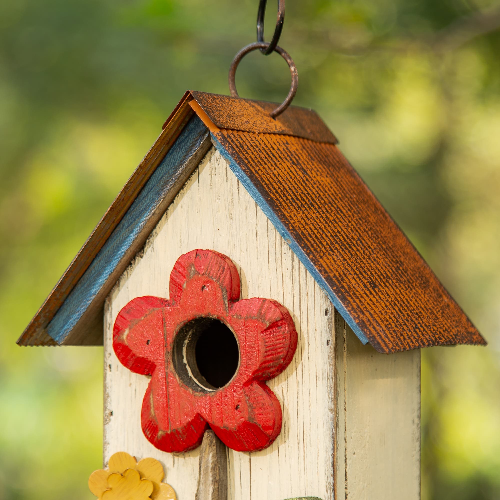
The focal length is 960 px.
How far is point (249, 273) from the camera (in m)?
0.504
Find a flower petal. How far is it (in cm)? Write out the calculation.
Position in the image: (264, 337)
Endpoints: (255, 298), (272, 377)
Apparent span = sqrt((272 - 255)**2 + (377 - 298)**2) = 81 px
Physical span ~ 4.1 cm
Depth = focal length * physical span / apparent span = 960 * 4.1 / 81 = 48.6 cm
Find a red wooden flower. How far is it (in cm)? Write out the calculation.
Position in the image: (194, 340)
Endpoints: (183, 256), (227, 445)
Apparent span = sqrt((227 - 183)**2 + (445 - 256)**2) = 194 px
Physical span ~ 10.4 cm
Depth = focal length * physical span / apparent span = 960 * 10.4 / 194 = 51.5 cm
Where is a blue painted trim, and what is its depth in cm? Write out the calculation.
Position in the image: (129, 229)
Endpoints: (53, 337), (201, 121)
Apparent span = sqrt((201 - 53)**2 + (337 - 121)**2) = 262 px
Physical span ~ 14.7 cm
Depth = focal length * physical span / apparent span = 960 * 14.7 / 262 = 53.9 cm
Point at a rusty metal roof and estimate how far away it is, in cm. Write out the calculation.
Position in the image: (301, 217)
Endpoints: (123, 189), (483, 340)
Apparent span = sqrt((483 - 123)**2 + (340 - 189)**2) = 390 px
Physical span ~ 21.1 cm
Depth = focal length * physical span / apparent span = 960 * 21.1 / 390 = 51.9 cm
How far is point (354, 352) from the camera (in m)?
0.493
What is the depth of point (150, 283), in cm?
54.2
